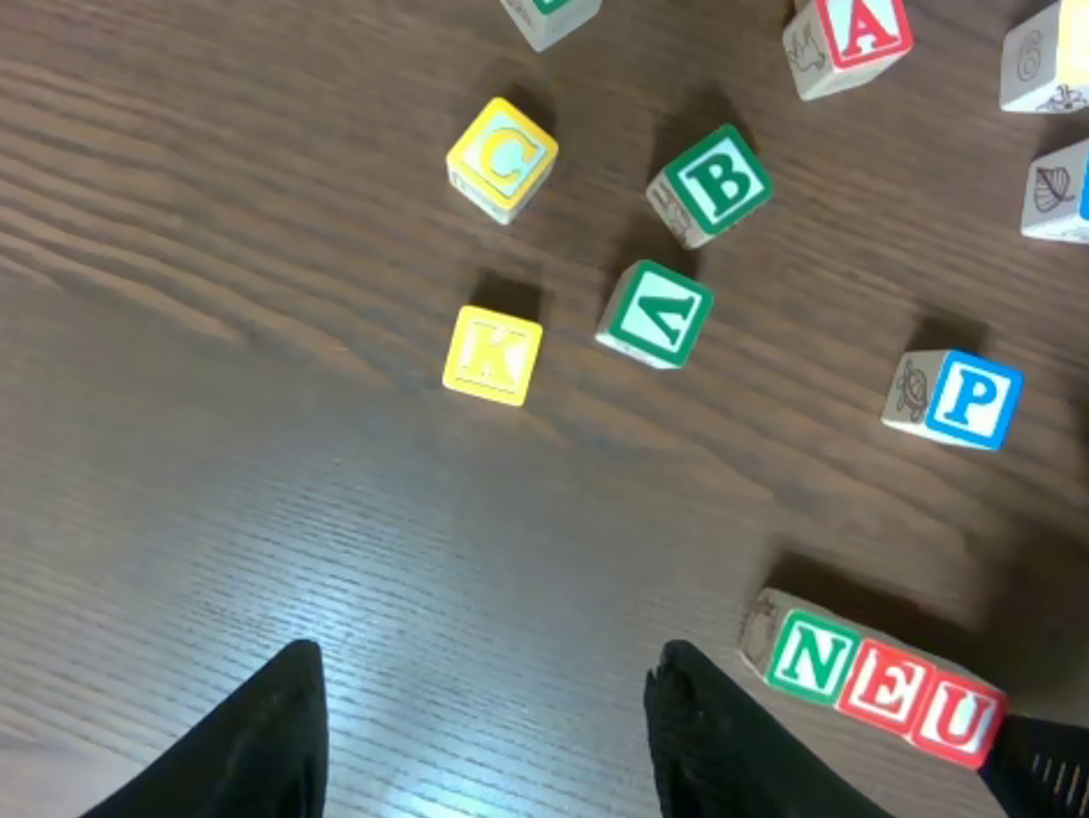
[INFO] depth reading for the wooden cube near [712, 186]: 26.6 cm
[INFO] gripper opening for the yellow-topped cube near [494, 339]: 3.0 cm
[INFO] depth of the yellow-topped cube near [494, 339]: 26.8 cm
